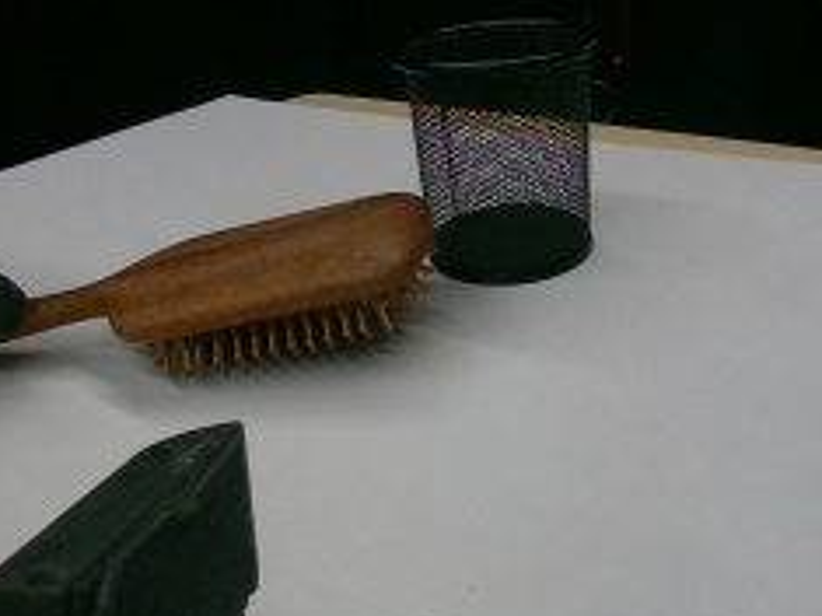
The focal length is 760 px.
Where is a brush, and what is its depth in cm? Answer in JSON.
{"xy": [260, 264], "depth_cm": 29.5}
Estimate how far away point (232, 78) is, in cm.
158.4
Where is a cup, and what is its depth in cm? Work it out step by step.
Pixel: (505, 152)
Edges: (417, 150), (589, 150)
Span in the image = 589 - 417 = 172 px
Actual span ≈ 7.6 cm
Depth = focal length × actual span / span in the image = 760 × 7.6 / 172 = 33.6 cm
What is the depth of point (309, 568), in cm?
22.1
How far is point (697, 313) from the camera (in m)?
0.320
